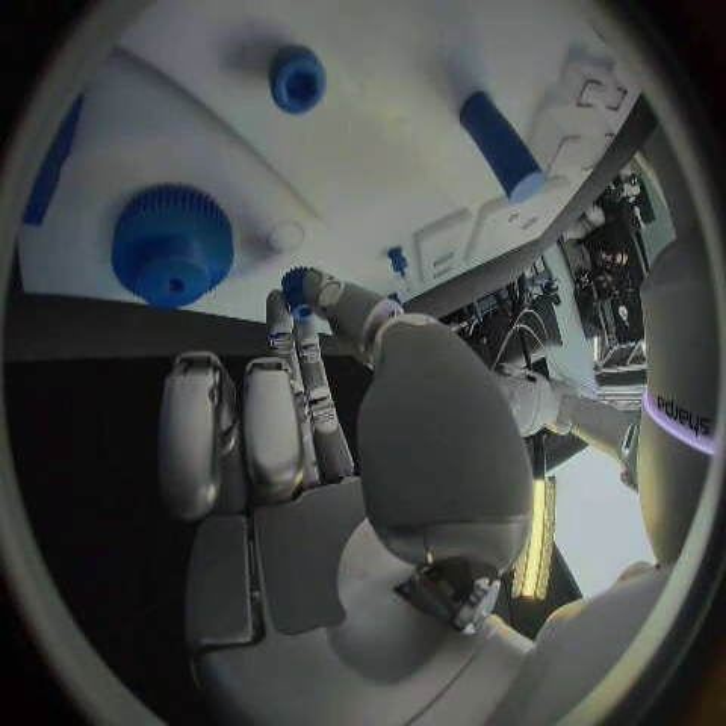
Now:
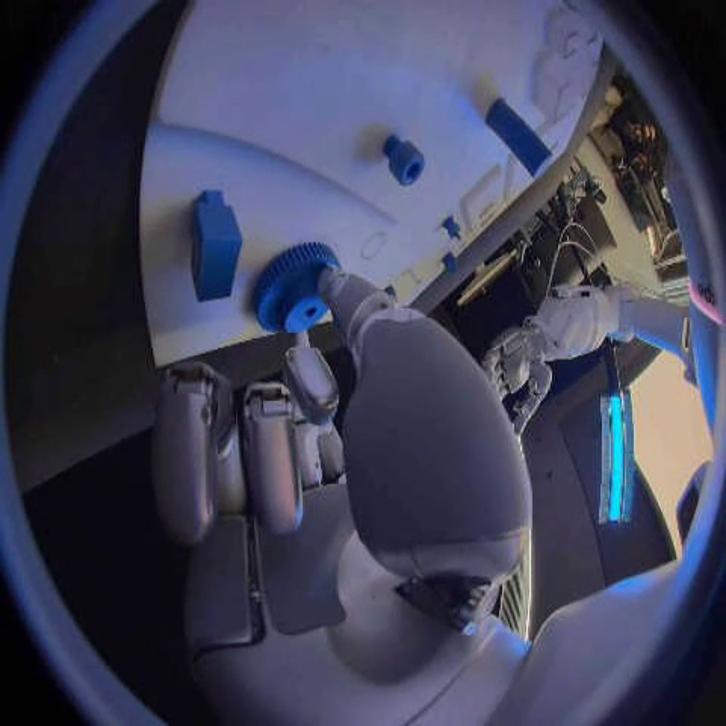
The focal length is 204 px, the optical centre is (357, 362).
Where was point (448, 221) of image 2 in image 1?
[394, 251]
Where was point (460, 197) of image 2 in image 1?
[414, 229]
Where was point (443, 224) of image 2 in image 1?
[388, 253]
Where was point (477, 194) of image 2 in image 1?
[434, 233]
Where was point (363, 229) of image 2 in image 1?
[271, 207]
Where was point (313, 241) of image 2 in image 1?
[195, 195]
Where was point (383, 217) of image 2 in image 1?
[301, 201]
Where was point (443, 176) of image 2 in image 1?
[393, 183]
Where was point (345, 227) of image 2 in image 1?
[242, 193]
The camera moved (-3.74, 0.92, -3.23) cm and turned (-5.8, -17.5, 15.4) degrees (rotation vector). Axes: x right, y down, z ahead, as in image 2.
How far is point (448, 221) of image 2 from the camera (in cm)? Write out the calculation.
Same point in image 1: (394, 251)
Lens distortion: too large to triangulate
Depth by eye ≈ 17.8 cm
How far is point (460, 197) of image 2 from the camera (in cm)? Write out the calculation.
Same point in image 1: (414, 229)
Lens distortion: too large to triangulate
Depth by eye ≈ 15.5 cm
